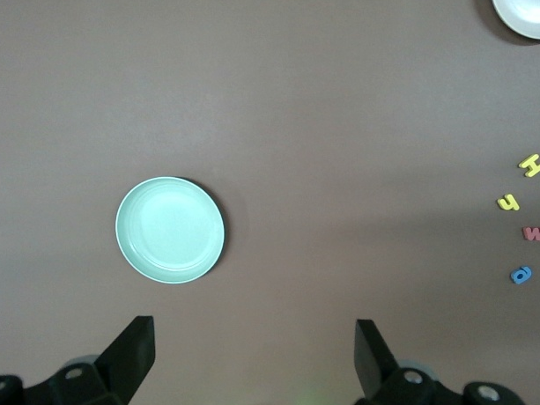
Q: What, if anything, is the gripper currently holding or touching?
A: Nothing.
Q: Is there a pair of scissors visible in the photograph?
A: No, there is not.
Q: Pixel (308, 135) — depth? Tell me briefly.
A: About 60.1 cm.
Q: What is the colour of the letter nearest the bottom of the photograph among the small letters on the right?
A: The lowest of the small letters is blue.
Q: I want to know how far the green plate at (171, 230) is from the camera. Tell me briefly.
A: About 64.0 cm from the camera.
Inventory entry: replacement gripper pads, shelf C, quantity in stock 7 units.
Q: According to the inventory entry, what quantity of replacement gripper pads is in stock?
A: The quantity in stock is 7 units.
